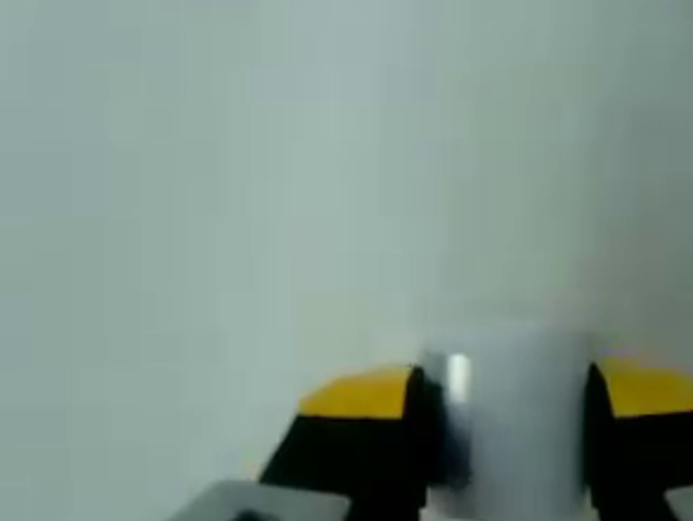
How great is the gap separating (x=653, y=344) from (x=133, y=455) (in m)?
0.181

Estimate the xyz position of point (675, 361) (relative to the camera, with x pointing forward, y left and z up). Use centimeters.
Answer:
(12.0, -9.0, -3.4)

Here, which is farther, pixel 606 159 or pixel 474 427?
pixel 606 159

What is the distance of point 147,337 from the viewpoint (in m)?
0.166

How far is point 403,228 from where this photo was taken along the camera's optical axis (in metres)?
0.144

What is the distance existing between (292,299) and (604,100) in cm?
11.3

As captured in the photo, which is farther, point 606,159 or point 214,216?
point 214,216

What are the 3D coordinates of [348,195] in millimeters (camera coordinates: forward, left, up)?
(149, -1, 19)

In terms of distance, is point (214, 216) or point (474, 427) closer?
point (474, 427)

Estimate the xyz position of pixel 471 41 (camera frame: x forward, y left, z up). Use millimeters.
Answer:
(142, -38, 68)

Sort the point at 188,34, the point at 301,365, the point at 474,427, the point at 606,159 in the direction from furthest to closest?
the point at 188,34 → the point at 301,365 → the point at 606,159 → the point at 474,427

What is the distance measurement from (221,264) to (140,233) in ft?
0.119

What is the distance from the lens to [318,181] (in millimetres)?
152

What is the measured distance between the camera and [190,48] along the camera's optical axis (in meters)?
0.170

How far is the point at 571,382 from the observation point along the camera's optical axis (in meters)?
0.097

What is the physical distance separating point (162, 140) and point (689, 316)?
0.596 ft

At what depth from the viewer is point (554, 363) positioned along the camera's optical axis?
98 mm

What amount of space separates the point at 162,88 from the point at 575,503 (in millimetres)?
182

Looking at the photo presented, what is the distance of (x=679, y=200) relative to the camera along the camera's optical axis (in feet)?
0.399

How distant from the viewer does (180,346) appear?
0.531 feet

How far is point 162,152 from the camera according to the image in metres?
0.169

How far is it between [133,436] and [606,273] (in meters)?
0.171

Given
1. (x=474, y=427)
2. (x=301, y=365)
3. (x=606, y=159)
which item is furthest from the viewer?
(x=301, y=365)
